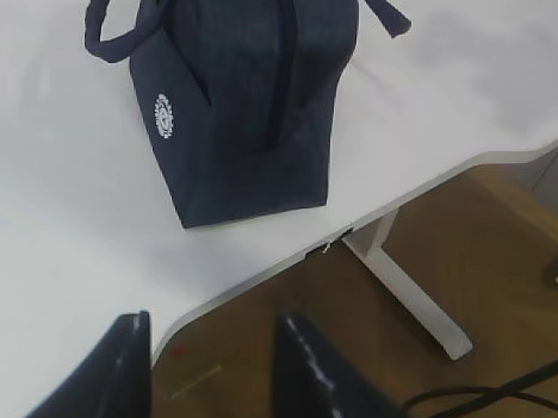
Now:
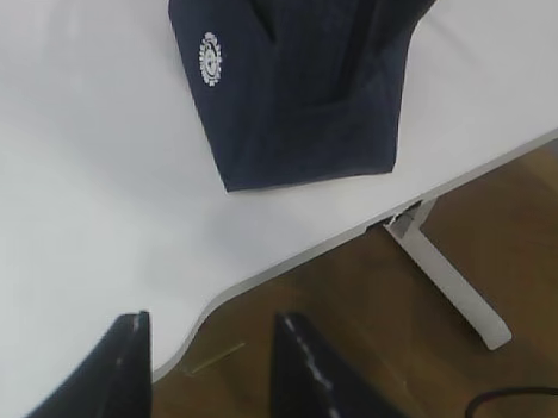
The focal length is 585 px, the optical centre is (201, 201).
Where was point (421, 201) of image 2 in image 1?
[353, 228]
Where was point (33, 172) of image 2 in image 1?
[14, 220]
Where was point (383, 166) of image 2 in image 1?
[317, 200]
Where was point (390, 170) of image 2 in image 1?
[324, 203]
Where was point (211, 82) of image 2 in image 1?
[166, 135]
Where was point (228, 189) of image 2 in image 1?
[185, 227]
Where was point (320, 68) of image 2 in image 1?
[251, 126]
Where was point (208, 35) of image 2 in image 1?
[160, 96]
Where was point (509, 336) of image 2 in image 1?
[470, 346]
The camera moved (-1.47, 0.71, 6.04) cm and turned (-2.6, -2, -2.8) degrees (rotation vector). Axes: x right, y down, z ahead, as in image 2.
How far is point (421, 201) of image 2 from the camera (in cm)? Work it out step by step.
In image 1: (353, 228)
Lens distortion: small
With the camera's turn undone = (353, 228) rotated by (2.6, 2, 2.8) degrees = (374, 210)
Disparity in x = 374 − 421 = -47 px
Pixels from centre = 374 − 201 = 173 px
Depth = (focal length × move right − pixels from centre × move ahead) / disparity = (585 × (-1.47) − 173 × 6.04) / (-47) = (-859.95 − 1044.92) / (-47) = -1904.87 / (-47) = 40.5 cm
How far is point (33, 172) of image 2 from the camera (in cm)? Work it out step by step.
In image 1: (14, 220)
Lens distortion: small
With the camera's turn undone = (14, 220) rotated by (2.6, 2, 2.8) degrees = (36, 185)
Disparity in y = 185 − 172 = 13 px
Pixels from centre = 185 − 201 = -16 px
Depth = (focal length × move down − pixels from centre × move ahead) / disparity = (585 × 0.71 − (-16) × 6.04) / 13 = (415.35 − (-96.64)) / 13 = 511.99 / 13 = 39.4 cm
